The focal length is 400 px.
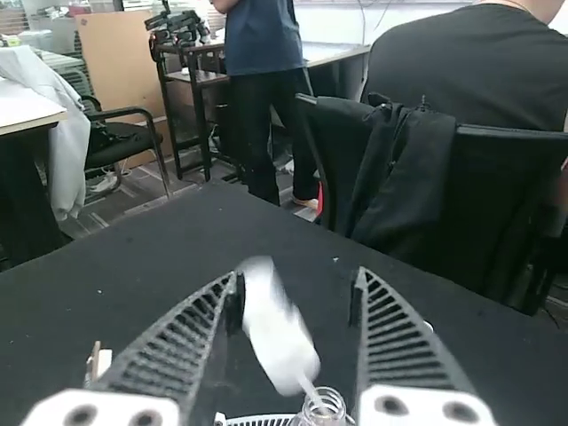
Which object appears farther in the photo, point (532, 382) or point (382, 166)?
point (382, 166)

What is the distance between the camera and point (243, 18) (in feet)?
4.613

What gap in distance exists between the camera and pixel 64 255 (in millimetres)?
590

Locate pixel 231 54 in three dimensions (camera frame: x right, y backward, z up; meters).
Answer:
(-0.172, -1.480, 0.566)

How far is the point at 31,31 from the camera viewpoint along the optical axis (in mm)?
2150

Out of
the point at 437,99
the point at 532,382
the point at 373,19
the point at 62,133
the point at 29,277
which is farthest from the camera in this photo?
the point at 373,19

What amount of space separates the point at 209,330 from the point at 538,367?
0.430 metres

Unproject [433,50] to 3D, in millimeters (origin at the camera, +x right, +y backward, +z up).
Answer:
(268, -697, 274)

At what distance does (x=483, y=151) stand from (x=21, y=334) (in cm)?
65.1

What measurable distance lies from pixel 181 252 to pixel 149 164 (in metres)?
2.023

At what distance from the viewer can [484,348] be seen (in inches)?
16.73

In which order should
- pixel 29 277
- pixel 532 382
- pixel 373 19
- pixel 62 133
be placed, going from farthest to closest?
pixel 373 19
pixel 62 133
pixel 29 277
pixel 532 382

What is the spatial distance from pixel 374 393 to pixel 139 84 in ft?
7.909

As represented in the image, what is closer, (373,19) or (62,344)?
(62,344)

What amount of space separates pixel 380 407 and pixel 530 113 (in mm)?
670

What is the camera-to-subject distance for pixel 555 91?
59.5 cm

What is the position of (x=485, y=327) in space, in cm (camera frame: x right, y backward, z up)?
(23.0, -44.7, -13.1)

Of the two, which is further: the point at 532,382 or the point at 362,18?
the point at 362,18

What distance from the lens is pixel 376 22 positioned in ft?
7.283

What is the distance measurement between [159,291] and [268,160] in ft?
4.032

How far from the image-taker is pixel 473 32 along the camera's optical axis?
671 mm

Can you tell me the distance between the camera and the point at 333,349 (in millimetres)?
431

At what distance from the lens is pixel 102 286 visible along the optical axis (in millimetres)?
530
